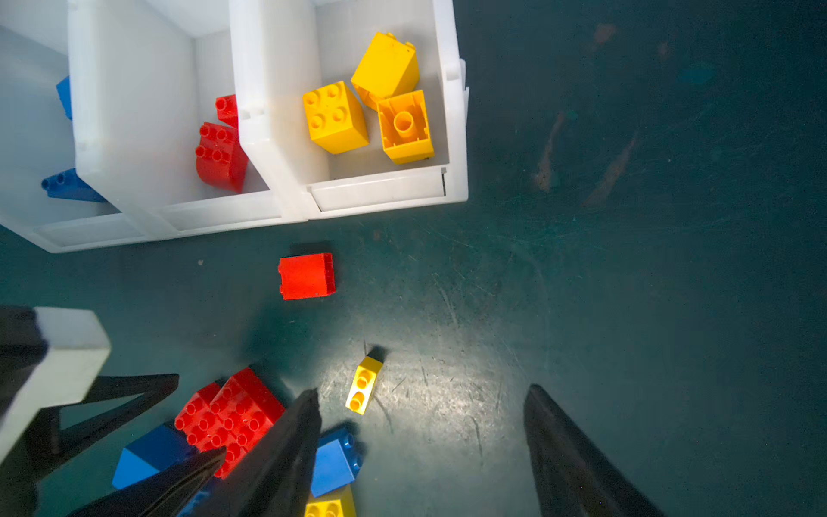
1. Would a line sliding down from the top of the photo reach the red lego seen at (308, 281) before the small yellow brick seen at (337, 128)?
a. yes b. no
b
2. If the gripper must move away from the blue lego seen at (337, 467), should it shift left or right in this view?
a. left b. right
b
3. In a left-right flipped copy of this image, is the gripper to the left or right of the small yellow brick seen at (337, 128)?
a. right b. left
b
